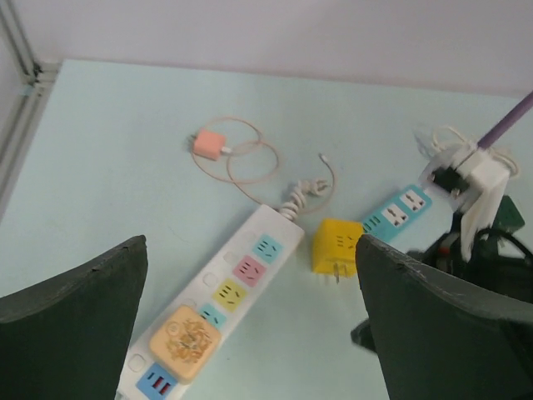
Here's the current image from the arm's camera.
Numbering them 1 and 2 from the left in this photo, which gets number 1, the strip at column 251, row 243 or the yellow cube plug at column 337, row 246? The strip
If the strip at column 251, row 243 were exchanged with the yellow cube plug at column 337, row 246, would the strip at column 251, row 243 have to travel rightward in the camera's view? Yes
